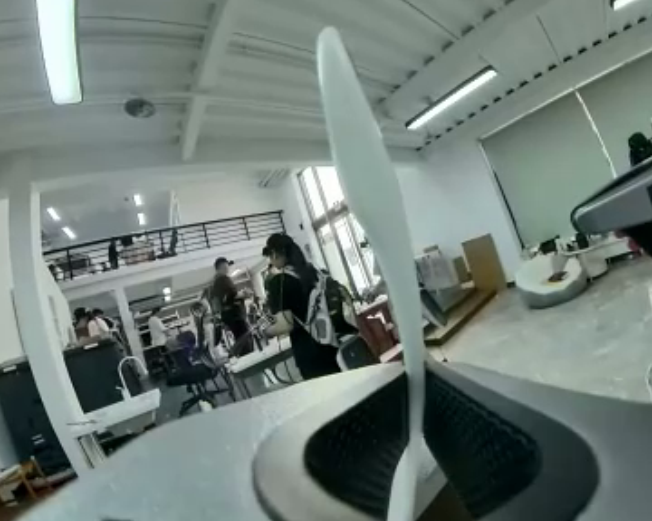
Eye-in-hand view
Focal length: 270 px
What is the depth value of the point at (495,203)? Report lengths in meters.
3.73 m

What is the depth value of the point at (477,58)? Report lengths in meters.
2.11 m

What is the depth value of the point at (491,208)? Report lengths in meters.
3.80 m

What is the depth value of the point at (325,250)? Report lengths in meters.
7.40 m

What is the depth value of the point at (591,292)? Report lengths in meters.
2.15 m

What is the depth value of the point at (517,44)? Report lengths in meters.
1.85 m

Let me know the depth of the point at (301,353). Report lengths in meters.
1.80 m

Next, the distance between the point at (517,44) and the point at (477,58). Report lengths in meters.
0.48 m

